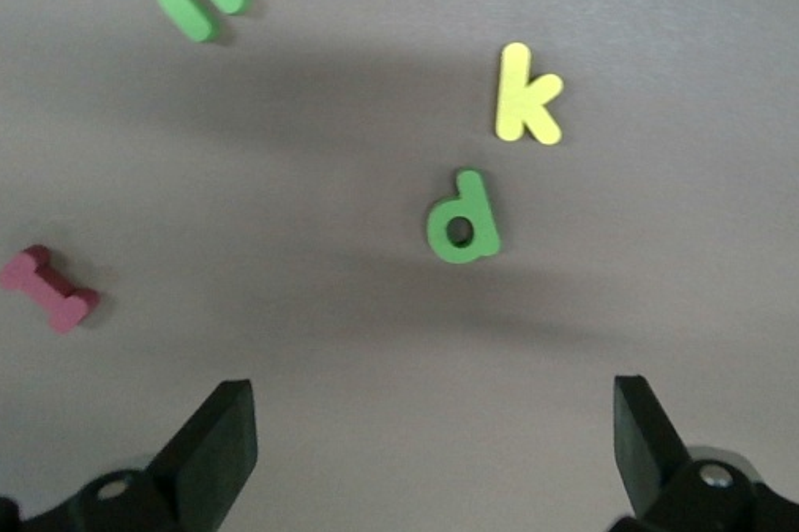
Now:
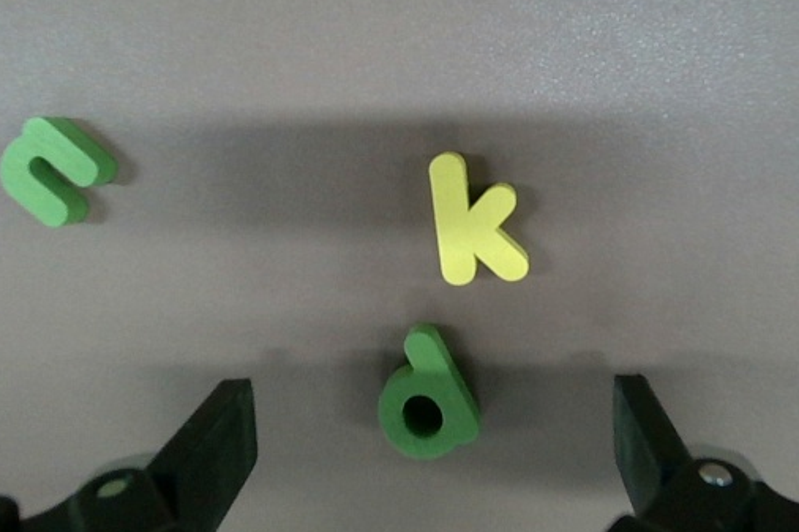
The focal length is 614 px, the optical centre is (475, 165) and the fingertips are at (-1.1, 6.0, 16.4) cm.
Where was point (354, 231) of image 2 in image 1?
[432, 89]
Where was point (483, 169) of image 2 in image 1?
[539, 60]
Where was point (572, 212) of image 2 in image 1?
[597, 103]
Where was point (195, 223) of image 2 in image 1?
[308, 60]
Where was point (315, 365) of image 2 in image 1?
[382, 184]
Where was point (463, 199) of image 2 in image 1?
[523, 79]
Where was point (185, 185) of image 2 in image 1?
[305, 29]
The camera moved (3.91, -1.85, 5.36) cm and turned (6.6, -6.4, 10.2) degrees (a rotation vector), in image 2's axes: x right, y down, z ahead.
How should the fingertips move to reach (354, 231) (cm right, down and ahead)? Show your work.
Same point in image 1: (432, 89)
Lens distortion: small
Without the rotation = (432, 89) rotated by (-6.6, 6.4, -10.2) degrees = (494, 163)
Disparity in x = 494 - 354 = 140 px
Pixels from centre = 494 - 475 = 19 px
Depth = (focal length * move right - pixels from centre * move ahead) / disparity = (614 * 3.91 - 19 * 5.36) / 140 = (2400.74 - 101.84) / 140 = 2298.9 / 140 = 16.4 cm
Right of the camera = (x - centre x) * depth / focal length = (354 - 475) * 16.4 / 614 = -3.2 cm
Down from the camera = (y - centre y) * depth / focal length = (231 - 165) * 16.4 / 614 = 1.8 cm
Offset = (right, down, depth) - fingertips = (-3.2, 1.8, 16.4) - (-1.1, 6.0, 16.4) = (-2.1, -4.2, 0.0) cm
Is that point where the fingertips would close? no
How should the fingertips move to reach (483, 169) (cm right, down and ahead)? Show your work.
Same point in image 1: (539, 60)
Lens distortion: small
Without the rotation = (539, 60) rotated by (-6.6, 6.4, -10.2) degrees = (594, 115)
Disparity in x = 594 - 483 = 111 px
Pixels from centre = 594 - 475 = 119 px
Depth = (focal length * move right - pixels from centre * move ahead) / disparity = (614 * 3.91 - 119 * 5.36) / 111 = (2400.74 - 637.84) / 111 = 1762.9 / 111 = 15.9 cm
Right of the camera = (x - centre x) * depth / focal length = (483 - 475) * 15.9 / 614 = 0.2 cm
Down from the camera = (y - centre y) * depth / focal length = (169 - 165) * 15.9 / 614 = 0.1 cm
Offset = (right, down, depth) - fingertips = (0.2, 0.1, 15.9) - (-1.1, 6.0, 16.4) = (1.3, -5.9, -0.5) cm
Is that point where the fingertips would close? no
